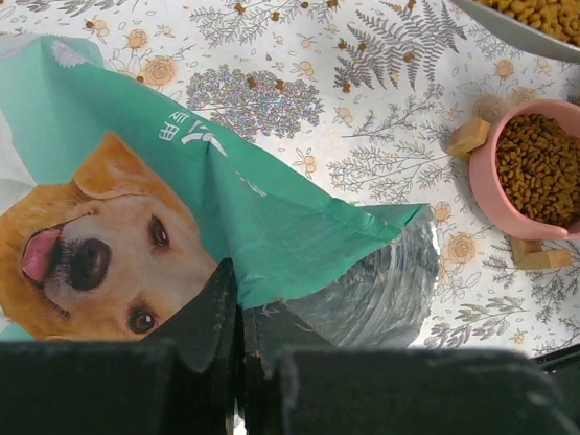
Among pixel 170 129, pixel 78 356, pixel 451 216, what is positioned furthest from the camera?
pixel 451 216

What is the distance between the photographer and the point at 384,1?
0.474m

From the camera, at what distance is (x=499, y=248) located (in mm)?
453

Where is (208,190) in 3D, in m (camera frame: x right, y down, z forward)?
(-0.028, -0.009, 0.149)

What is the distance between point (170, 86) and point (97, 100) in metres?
0.258

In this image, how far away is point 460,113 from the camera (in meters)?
0.469

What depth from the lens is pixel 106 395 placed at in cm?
3.0

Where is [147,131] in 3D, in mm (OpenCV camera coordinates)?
(-53, -32, 161)

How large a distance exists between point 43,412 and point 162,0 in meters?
0.472

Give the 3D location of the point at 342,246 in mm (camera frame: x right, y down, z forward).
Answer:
(17, 10, 153)

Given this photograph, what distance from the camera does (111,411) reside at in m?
0.030

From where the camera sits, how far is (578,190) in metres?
0.435

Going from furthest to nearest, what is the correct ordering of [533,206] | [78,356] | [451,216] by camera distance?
[451,216] → [533,206] → [78,356]

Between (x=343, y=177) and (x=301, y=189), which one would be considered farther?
(x=343, y=177)

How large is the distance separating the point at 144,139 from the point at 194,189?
1.16 inches

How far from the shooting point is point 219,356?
73 mm

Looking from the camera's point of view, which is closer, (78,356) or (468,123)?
(78,356)

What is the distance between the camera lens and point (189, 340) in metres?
0.080

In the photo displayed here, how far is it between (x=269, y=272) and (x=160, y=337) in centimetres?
4.2

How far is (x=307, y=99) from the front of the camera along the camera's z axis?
44.0 cm

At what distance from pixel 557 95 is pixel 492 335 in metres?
0.260

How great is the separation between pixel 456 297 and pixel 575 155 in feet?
0.576

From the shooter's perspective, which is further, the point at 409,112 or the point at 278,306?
the point at 409,112
